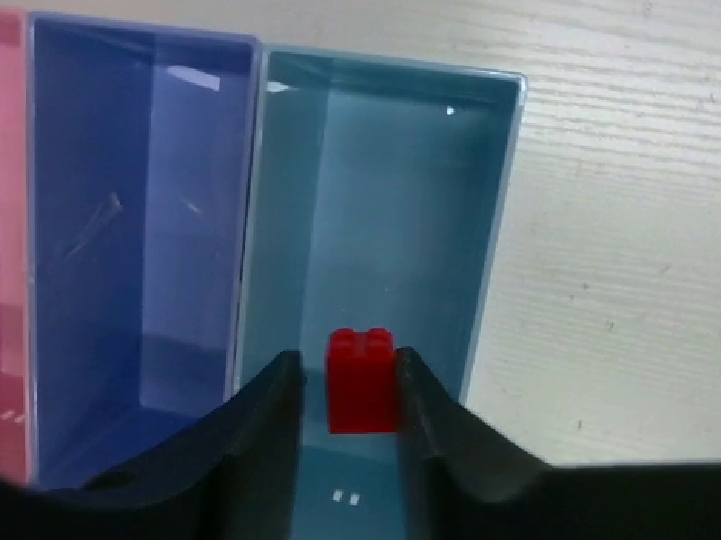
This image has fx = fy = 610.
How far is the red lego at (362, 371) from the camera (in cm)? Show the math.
True size ≈ 2.5 cm
Edge pixels: (362, 333), (362, 433)
Size in pixels = 433 − 333 = 100 px
Depth = focal length × true size / size in pixels = 610 × 2.5 / 100 = 15.2 cm
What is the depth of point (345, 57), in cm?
16.4
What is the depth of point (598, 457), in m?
0.25
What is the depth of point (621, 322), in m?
0.24
